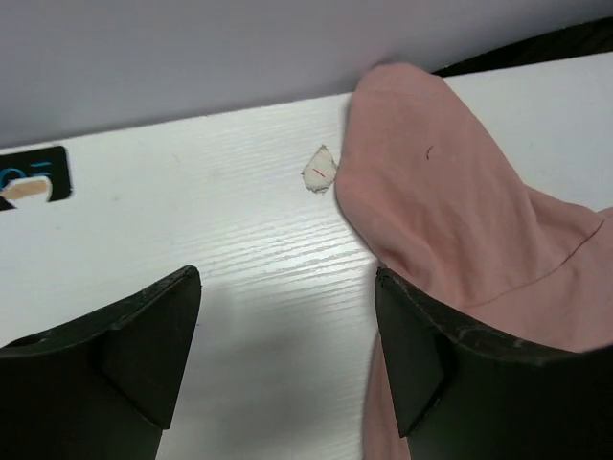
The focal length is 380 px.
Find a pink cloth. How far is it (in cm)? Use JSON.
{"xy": [518, 258], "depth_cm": 24.0}
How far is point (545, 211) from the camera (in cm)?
24.9
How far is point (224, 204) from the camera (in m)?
0.236
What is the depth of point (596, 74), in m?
0.277
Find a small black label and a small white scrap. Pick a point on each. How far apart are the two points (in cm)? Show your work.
Small black label: at (20, 167), depth ≈ 22.8 cm
Small white scrap: at (318, 172), depth ≈ 24.5 cm
Difference in the image plane ≈ 18.3 cm
Depth difference = 24.5 - 22.8 = 1.7 cm
Total distance = √(difference in the image plane² + depth difference²) = √(18.3² + 1.7²) = 18.4 cm
